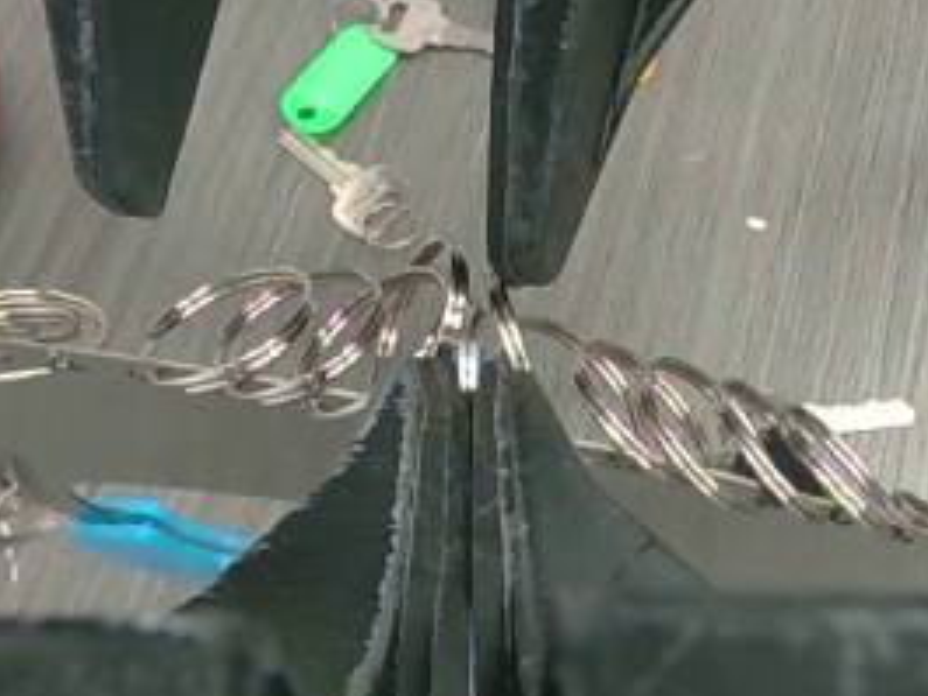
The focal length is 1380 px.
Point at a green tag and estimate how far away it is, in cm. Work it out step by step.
Position in the image: (358, 61)
Edges: (294, 129), (377, 39)
Size in the image = √((377 − 294)² + (129 − 39)²) = 122 px
True size ≈ 4.1 cm
Depth = focal length × true size / size in the image = 1380 × 4.1 / 122 = 46.4 cm
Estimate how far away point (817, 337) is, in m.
0.397
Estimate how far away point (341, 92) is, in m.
0.450
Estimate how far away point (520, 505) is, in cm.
9.9
